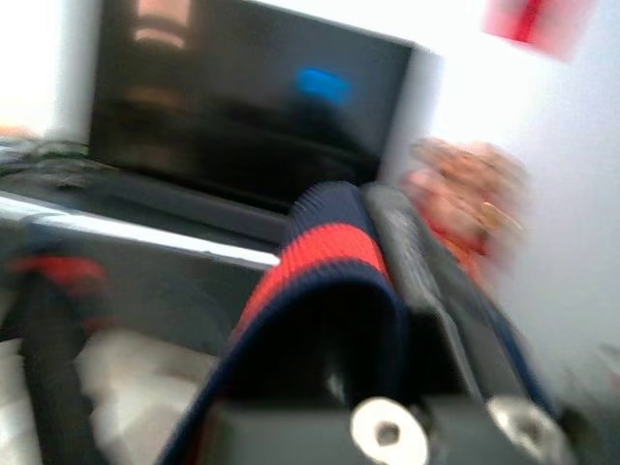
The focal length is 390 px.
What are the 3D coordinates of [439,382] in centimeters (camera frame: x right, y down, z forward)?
(2.4, 2.9, 7.2)

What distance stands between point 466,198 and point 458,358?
1.071 m

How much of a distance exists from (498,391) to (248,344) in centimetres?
4.6

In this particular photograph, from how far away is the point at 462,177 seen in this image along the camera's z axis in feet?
3.404

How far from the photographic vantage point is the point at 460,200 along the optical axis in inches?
41.76

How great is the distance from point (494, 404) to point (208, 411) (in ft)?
0.162

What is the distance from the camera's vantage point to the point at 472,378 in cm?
6.8

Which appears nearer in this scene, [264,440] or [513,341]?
[264,440]

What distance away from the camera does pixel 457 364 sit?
70 mm

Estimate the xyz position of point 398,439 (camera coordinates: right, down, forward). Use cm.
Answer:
(1.4, 3.3, 6.0)

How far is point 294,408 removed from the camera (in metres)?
0.069

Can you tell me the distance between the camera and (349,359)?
0.074 m

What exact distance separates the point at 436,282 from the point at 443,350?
1.6 cm

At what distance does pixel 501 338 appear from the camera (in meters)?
0.077

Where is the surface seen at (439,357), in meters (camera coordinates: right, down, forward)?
(0.024, 0.024, 0.073)

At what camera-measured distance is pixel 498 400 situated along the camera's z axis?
66 mm

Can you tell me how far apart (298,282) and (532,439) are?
4.6 cm

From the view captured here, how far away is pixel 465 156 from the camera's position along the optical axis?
102.5 cm

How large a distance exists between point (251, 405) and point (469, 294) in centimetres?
5.1

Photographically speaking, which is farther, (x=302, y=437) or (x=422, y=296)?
(x=422, y=296)

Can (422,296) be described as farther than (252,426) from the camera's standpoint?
Yes
